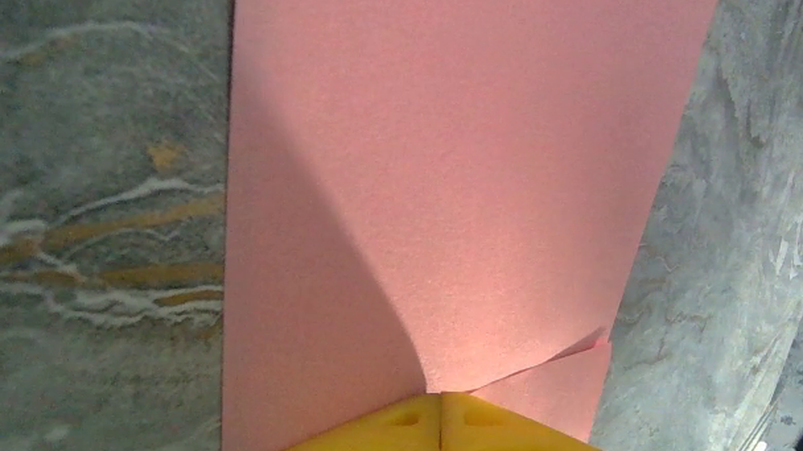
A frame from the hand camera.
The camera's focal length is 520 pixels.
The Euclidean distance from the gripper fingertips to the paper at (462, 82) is 2.3 inches.
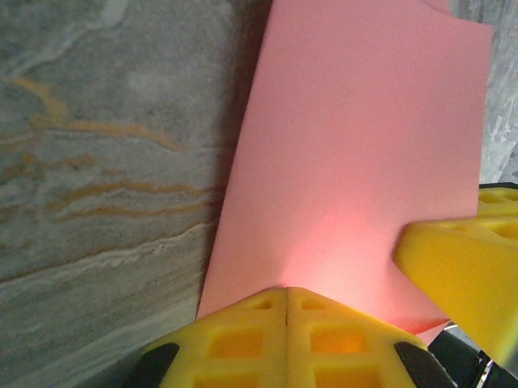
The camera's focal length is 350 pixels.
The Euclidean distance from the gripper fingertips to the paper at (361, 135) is 2.0 inches.
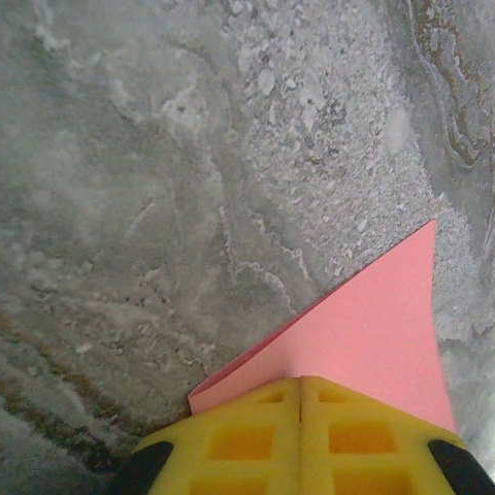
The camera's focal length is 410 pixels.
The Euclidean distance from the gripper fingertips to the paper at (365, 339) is 1.3 inches.
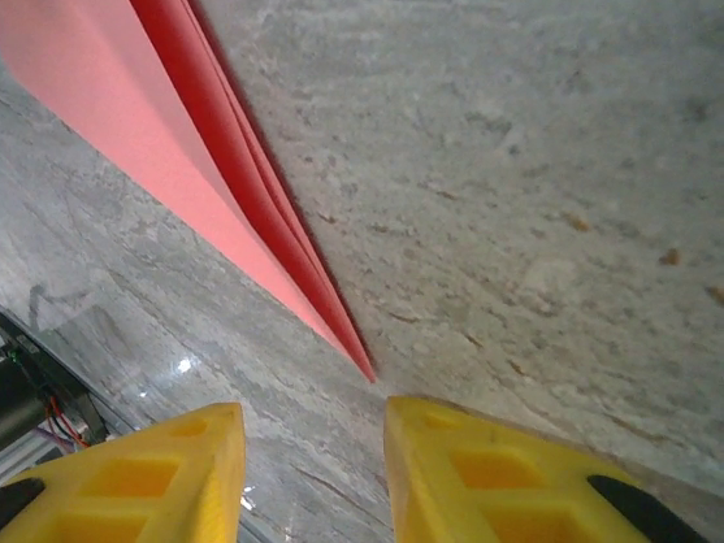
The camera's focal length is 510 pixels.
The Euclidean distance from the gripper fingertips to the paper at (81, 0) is 3.9 inches.
